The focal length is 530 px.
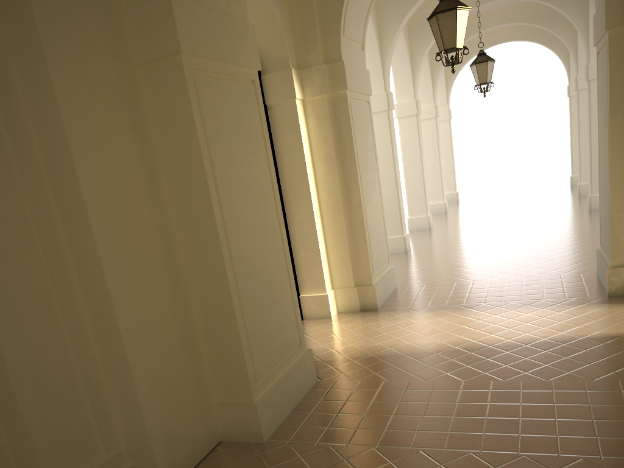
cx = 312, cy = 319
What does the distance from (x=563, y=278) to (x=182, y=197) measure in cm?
703

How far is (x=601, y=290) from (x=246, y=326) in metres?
5.94

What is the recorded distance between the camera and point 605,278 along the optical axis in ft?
26.5

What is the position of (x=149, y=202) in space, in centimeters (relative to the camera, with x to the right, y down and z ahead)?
(-140, -101, 461)

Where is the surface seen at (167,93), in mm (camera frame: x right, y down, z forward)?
(-1228, -1914, 4527)

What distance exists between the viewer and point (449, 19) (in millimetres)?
6017

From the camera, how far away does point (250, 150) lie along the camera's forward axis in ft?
17.6

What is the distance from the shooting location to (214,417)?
5373mm

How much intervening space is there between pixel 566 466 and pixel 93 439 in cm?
375

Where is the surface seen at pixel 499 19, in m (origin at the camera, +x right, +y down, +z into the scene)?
(6.41, -10.26, 18.25)

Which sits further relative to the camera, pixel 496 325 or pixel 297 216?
pixel 297 216

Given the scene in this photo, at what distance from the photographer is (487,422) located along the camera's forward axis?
4.95 metres

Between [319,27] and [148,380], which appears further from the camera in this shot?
[319,27]

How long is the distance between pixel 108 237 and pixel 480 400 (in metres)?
3.80

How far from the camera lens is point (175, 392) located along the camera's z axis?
481 cm

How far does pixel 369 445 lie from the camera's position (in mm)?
4892

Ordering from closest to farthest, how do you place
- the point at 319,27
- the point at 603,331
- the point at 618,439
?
the point at 618,439 → the point at 603,331 → the point at 319,27

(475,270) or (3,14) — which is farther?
(475,270)

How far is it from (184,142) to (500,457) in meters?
3.76

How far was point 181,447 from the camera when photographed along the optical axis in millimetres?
4864

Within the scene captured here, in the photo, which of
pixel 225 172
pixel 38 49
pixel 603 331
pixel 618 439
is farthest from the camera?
pixel 603 331

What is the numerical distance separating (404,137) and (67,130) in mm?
14517

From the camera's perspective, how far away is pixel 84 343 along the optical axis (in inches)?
168
